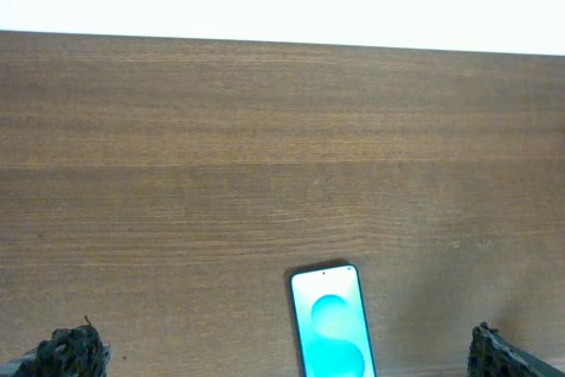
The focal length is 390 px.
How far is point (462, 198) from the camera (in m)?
0.469
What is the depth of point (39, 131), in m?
0.393
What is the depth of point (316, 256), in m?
0.425
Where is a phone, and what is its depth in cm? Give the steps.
Pixel: (328, 301)
Opposite edges: (301, 350), (369, 339)
Size in pixels = sqrt((369 - 301)^2 + (350 - 339)^2) = 69 px
True size: about 7.4 cm
Depth = focal length * true size / size in pixels = 390 * 7.4 / 69 = 41.8 cm
